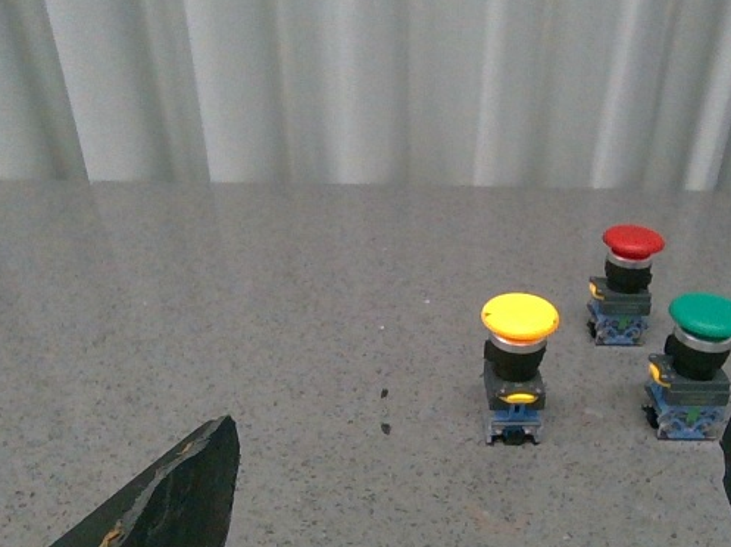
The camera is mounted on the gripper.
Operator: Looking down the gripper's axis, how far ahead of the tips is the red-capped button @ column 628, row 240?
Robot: The red-capped button @ column 628, row 240 is 0.270 metres ahead.
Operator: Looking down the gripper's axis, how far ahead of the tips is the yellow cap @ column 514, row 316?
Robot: The yellow cap @ column 514, row 316 is 0.172 metres ahead.
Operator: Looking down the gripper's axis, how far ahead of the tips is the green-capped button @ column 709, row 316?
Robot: The green-capped button @ column 709, row 316 is 0.175 metres ahead.
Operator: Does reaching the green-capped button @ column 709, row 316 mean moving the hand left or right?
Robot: The answer is right.
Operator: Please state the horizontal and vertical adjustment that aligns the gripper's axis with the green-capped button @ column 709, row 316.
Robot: The in-plane displacement from the gripper axis to the green-capped button @ column 709, row 316 amounts to 0.139 metres to the right and 0.082 metres down.
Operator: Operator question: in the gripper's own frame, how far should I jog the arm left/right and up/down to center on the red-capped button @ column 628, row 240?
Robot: Aligning the claw with the red-capped button @ column 628, row 240 in the gripper frame takes 0.128 metres to the right and 0.082 metres down.
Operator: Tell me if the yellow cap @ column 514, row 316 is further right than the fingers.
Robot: Yes.
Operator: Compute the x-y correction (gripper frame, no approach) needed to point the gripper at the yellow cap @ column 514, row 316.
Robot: To center the yellow cap @ column 514, row 316 on the tool axis, the gripper moves 0.039 metres to the right and 0.080 metres down.
